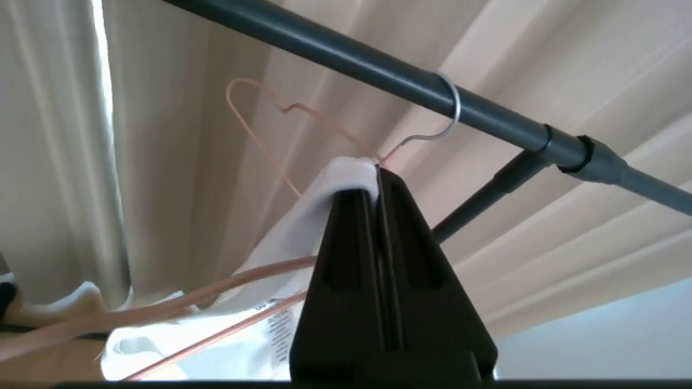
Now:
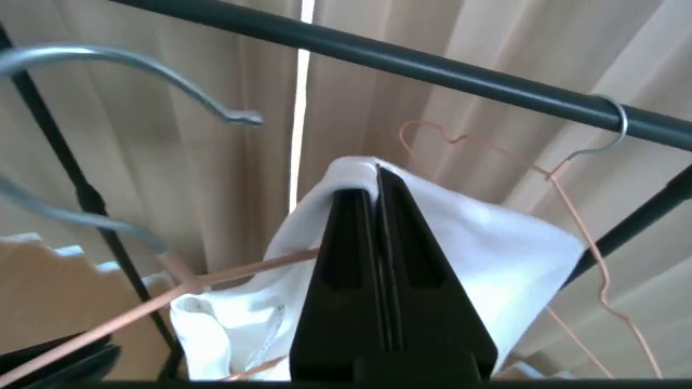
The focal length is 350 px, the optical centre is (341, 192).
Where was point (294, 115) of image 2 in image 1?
[93, 61]
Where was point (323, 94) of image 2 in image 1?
[131, 37]
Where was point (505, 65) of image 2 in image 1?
[356, 29]
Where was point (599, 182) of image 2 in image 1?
[444, 164]
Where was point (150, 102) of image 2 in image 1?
out of view
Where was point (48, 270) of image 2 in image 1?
out of view
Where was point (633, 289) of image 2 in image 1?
[467, 259]
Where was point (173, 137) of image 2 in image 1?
out of view
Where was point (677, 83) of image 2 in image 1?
[510, 73]
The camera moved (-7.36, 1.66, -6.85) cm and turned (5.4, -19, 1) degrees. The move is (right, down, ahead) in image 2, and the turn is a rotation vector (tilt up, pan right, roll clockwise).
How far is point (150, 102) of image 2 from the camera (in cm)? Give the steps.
In image 1: out of view, so can't triangulate
Depth by eye ≈ 60.1 cm
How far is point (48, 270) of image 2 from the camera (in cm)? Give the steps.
In image 1: out of view, so can't triangulate
Depth by eye ≈ 118.9 cm
